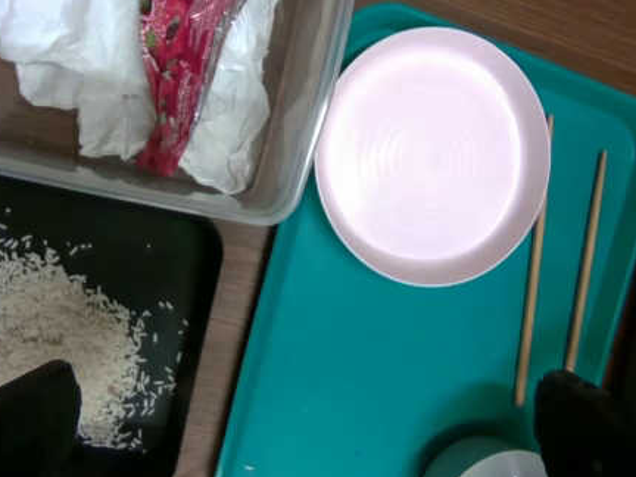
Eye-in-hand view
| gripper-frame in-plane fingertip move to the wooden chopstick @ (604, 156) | 9.8 inches right, then 2.2 inches down |
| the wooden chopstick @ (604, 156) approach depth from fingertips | 12.4 inches |
